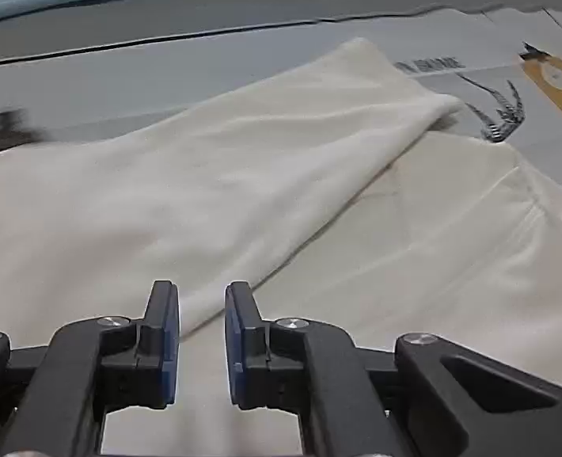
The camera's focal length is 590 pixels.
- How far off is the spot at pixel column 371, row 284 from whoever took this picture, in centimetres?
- 32.7 cm or so.
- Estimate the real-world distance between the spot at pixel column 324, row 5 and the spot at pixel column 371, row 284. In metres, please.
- About 0.311 m.
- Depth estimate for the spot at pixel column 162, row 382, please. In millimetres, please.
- Somewhere near 101 mm.
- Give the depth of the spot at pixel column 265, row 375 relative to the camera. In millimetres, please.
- About 104 mm.
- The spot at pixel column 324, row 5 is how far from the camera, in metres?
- Roughly 0.528 m.
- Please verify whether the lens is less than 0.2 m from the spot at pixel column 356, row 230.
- no
